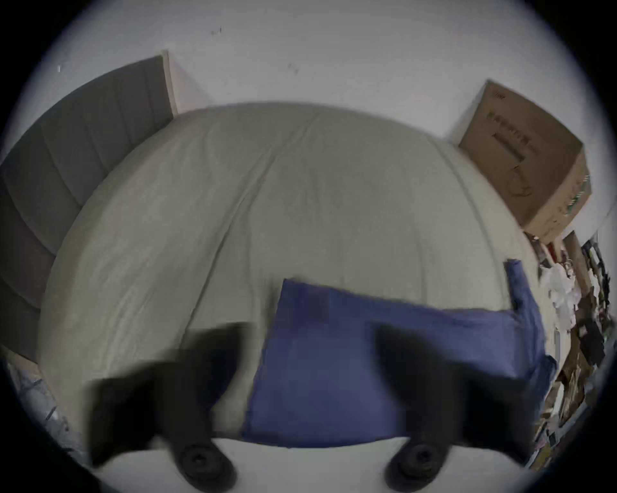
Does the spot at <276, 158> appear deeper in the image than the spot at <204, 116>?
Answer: No
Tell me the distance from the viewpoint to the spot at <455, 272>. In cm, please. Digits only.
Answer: 21.7
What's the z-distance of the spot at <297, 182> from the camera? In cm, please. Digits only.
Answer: 28.6
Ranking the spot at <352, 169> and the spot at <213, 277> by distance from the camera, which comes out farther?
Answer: spot at <352, 169>
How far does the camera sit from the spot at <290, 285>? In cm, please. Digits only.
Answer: 18.8
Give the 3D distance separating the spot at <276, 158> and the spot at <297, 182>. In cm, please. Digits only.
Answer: 8.9
